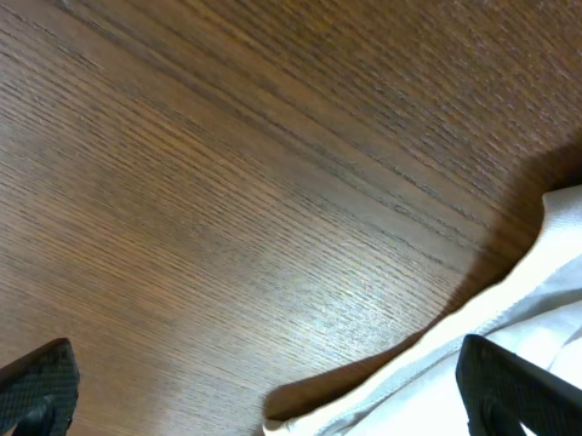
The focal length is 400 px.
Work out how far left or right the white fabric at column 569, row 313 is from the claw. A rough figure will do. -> right: 12 cm
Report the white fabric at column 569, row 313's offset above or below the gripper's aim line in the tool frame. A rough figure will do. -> down: 3 cm
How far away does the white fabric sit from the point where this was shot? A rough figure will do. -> 16 cm
